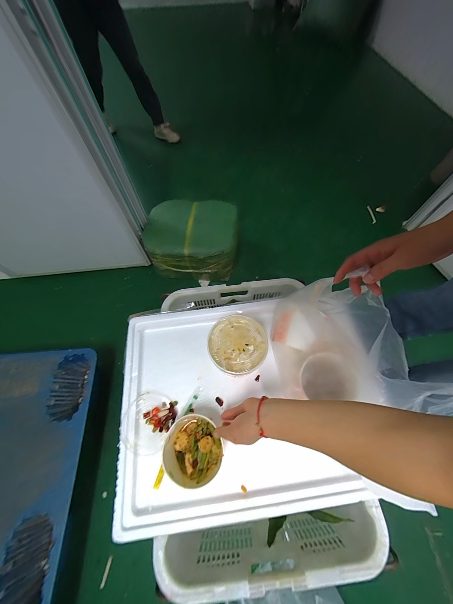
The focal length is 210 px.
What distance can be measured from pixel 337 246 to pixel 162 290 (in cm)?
112.8

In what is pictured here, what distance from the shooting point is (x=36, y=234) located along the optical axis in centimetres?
101.5

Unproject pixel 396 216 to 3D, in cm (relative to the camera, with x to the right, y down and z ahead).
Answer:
(110.0, -55.7, 136.5)

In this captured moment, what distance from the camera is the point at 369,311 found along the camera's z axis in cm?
42.9

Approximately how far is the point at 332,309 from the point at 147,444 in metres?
0.522

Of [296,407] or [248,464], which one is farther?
[248,464]

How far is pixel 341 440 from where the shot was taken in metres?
0.250

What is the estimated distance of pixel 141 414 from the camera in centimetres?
49.2

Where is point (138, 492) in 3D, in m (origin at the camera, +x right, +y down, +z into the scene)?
(-0.182, 0.392, 0.434)

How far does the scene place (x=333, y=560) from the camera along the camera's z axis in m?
0.423

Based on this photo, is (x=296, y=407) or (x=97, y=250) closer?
(x=296, y=407)

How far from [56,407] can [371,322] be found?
104.9 cm

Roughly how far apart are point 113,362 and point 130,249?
56.5cm

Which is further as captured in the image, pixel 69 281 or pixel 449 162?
pixel 449 162

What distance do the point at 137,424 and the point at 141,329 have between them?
0.231 metres

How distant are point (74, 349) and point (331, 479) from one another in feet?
3.057

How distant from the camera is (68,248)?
107.8cm

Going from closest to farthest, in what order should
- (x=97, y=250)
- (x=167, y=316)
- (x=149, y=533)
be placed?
(x=149, y=533)
(x=167, y=316)
(x=97, y=250)

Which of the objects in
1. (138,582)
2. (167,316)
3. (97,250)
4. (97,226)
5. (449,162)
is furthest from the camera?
(449,162)

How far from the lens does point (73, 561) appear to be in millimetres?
661

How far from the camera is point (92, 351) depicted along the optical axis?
819mm

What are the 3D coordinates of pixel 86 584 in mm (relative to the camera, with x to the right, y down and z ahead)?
(-428, 866, 647)

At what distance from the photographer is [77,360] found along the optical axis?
877mm
